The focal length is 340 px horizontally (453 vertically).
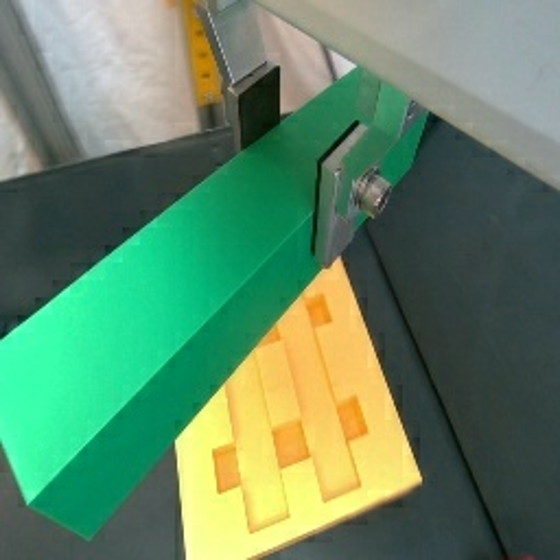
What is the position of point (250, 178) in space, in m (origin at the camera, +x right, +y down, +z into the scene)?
(-0.010, -0.032, 0.145)

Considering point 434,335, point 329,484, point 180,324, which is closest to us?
point 180,324

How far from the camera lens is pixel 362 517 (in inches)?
14.35

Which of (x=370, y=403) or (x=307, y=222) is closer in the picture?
(x=307, y=222)

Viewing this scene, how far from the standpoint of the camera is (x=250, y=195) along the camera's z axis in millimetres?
140

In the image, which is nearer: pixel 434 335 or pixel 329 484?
pixel 329 484

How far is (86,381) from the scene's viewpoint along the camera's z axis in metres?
0.100

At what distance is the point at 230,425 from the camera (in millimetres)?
355

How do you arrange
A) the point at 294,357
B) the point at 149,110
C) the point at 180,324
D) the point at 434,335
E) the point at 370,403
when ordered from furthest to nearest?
1. the point at 149,110
2. the point at 434,335
3. the point at 294,357
4. the point at 370,403
5. the point at 180,324

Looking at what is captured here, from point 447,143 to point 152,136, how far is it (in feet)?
1.372

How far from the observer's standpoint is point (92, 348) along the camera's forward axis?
0.105m

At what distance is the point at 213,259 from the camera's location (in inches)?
4.86

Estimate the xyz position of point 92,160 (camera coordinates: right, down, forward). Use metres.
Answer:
(-0.208, -0.102, 0.389)

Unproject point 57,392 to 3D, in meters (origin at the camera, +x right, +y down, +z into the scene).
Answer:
(-0.063, 0.025, 0.098)

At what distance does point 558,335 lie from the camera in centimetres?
33.8

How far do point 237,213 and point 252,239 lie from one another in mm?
12

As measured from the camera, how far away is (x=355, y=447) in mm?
344

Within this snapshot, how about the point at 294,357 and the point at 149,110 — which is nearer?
the point at 294,357

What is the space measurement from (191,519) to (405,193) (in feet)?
1.339

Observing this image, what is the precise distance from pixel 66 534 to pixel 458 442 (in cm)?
44.1

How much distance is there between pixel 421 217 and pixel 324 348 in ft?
0.662

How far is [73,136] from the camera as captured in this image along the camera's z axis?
46.3cm

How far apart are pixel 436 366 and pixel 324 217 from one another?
35.7 centimetres
